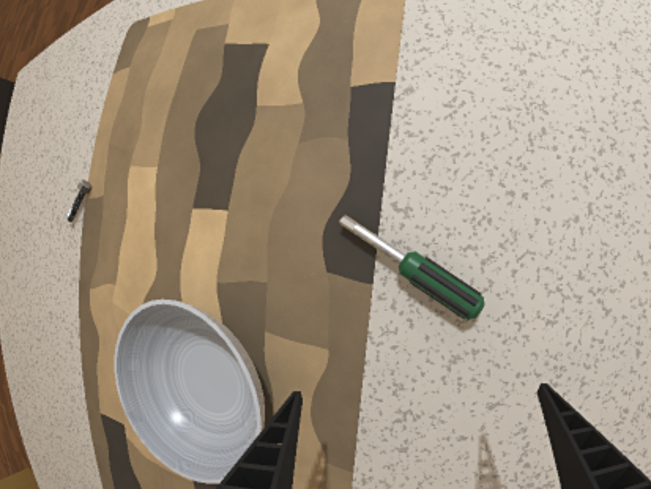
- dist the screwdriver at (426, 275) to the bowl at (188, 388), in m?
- 0.202 meters
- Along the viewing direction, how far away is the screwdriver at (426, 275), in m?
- 0.197 meters
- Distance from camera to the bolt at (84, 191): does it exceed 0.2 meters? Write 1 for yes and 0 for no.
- 1
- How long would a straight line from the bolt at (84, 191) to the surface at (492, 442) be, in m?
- 0.400 meters
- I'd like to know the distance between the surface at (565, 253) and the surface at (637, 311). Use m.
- 0.066 meters
